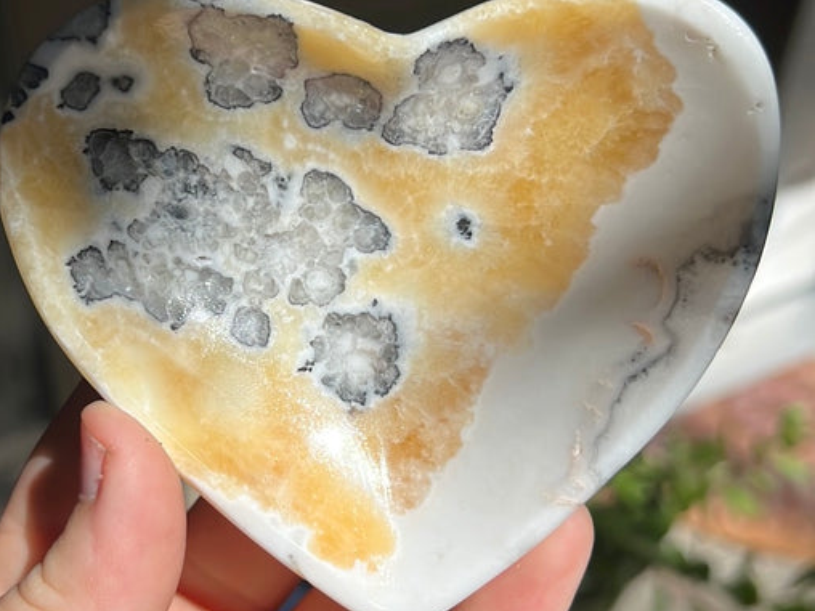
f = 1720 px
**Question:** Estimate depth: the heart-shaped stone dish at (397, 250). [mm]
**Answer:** 275 mm.

